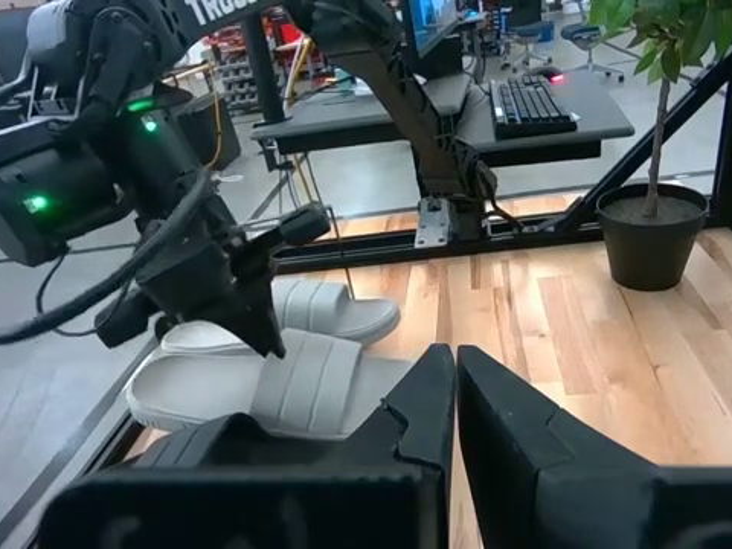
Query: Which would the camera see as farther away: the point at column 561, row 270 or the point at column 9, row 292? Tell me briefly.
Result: The point at column 9, row 292, I'd say.
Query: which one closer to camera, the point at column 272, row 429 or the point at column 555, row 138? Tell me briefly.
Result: the point at column 272, row 429
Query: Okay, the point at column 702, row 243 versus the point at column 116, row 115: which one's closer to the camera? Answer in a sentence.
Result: The point at column 116, row 115 is the nearer one.
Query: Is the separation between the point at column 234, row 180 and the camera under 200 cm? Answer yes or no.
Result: No
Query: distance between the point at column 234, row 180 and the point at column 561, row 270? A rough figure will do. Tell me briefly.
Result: approx 370 cm
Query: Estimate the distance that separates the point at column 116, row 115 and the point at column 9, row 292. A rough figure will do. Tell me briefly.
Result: Approximately 349 cm.
